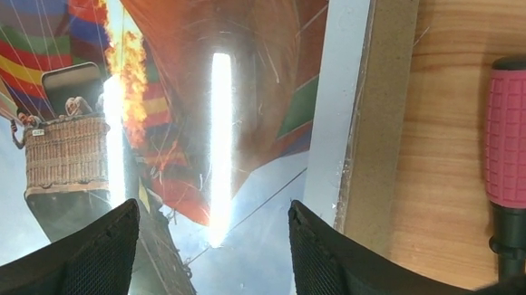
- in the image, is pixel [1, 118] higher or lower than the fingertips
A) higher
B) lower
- A
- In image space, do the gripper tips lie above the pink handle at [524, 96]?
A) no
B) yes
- A
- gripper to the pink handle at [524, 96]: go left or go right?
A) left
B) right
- B
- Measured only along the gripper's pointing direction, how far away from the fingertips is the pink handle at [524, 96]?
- 1.7 cm.
